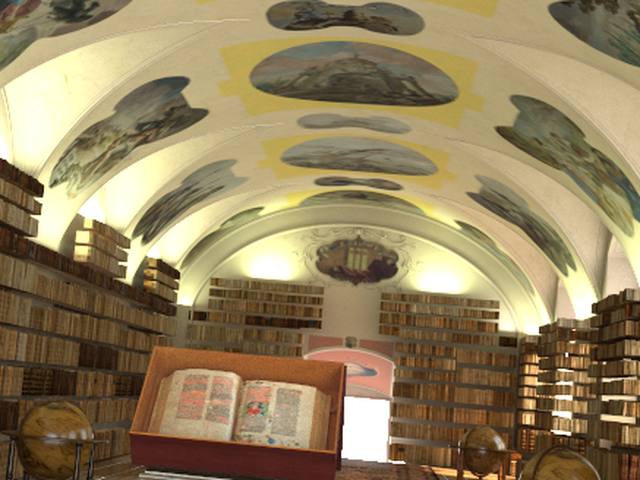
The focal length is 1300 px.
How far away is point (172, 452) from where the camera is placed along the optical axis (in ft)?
26.0

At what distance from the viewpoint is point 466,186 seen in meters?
32.0

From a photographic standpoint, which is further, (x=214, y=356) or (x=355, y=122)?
(x=355, y=122)

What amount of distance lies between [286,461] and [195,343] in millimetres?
31543

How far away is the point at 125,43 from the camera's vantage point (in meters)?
20.3

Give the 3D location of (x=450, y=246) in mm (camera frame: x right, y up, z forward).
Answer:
(3837, -177, 39187)

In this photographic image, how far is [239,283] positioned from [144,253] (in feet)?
19.4

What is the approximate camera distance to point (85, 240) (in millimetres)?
25656

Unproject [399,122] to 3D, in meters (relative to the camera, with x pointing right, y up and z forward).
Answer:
(1.63, 2.46, 27.17)

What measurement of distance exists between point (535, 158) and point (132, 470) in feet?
31.9

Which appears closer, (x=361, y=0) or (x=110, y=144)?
(x=361, y=0)

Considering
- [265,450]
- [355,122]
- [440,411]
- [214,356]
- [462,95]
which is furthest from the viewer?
[440,411]

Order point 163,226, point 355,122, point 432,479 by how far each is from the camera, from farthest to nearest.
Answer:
point 163,226, point 432,479, point 355,122

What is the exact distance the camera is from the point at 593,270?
29.3 m

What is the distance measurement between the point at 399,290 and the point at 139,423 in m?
31.3

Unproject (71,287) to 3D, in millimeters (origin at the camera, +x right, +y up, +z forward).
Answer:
(-4687, -901, 24222)

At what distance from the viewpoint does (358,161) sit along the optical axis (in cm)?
3249

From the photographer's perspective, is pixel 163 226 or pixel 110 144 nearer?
pixel 110 144

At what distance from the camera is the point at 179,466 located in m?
7.98

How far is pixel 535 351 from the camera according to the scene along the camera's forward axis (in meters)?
36.6

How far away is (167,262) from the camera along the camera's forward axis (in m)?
37.6

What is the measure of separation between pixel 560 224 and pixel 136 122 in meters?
10.2

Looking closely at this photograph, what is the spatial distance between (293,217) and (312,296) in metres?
2.46
